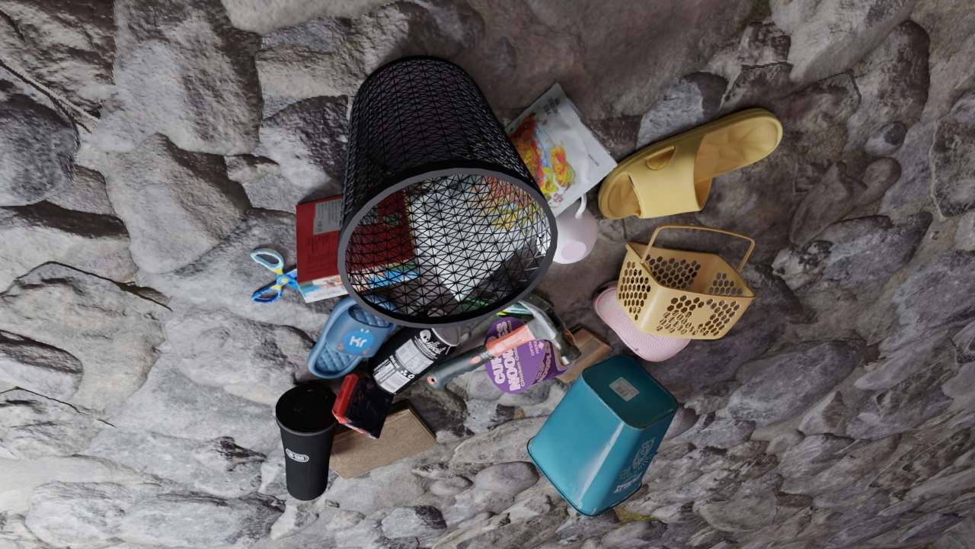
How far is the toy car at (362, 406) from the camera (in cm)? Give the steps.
Edge pixels: (337, 394), (387, 414)
Physical size parallel to the image plane: about 9.1 cm
Size in the image = sqrt((387 - 337)^2 + (414 - 394)^2) = 54 px
Focal length: about 700 px
Distance from the camera = focal length * physical size / size in the image = 700 * 9.1 / 54 = 118.0 cm
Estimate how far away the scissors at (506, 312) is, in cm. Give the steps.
Edge pixels: (460, 304), (531, 313)
Physical size parallel to the image plane: about 11.3 cm
Size in the image = sqrt((531 - 460)^2 + (313 - 304)^2) = 72 px
Distance from the camera = focal length * physical size / size in the image = 700 * 11.3 / 72 = 109.9 cm
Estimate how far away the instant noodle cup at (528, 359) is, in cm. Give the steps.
Edge pixels: (497, 319), (552, 378)
Physical size parallel to the image plane: about 13.2 cm
Size in the image = sqrt((552 - 497)^2 + (378 - 319)^2) = 81 px
Distance from the camera = focal length * physical size / size in the image = 700 * 13.2 / 81 = 114.1 cm
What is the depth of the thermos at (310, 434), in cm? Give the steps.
Edge pixels: (303, 383), (312, 500)
Physical size parallel to the image plane: about 20.2 cm
Size in the image = sqrt((312 - 303)^2 + (500 - 383)^2) = 117 px
Distance from the camera = focal length * physical size / size in the image = 700 * 20.2 / 117 = 120.9 cm
